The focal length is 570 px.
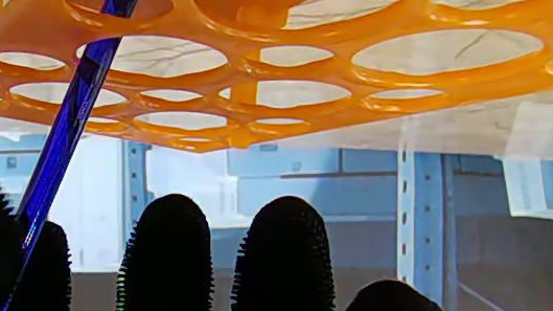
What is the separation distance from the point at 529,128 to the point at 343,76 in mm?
326

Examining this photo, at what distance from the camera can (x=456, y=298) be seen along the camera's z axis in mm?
487

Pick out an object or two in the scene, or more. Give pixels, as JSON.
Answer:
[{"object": "thin blue glass rod", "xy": [63, 137]}]

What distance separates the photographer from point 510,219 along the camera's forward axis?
0.512 meters

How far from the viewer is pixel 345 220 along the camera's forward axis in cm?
48.8

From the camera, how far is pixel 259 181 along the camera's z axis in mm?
482

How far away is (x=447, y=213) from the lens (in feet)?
1.651

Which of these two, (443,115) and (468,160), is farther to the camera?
(468,160)

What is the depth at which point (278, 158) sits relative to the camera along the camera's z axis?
0.488 m

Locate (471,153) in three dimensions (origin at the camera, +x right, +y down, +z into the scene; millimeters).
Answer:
(144, 3, 503)

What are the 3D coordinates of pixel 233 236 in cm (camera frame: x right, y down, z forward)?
(-3.4, 6.4, 46.8)

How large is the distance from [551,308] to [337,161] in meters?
0.200

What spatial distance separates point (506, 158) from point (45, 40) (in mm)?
474

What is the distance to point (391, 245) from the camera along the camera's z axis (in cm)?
48.9

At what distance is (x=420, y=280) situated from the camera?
19.13 inches

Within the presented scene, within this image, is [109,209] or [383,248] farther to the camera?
[383,248]
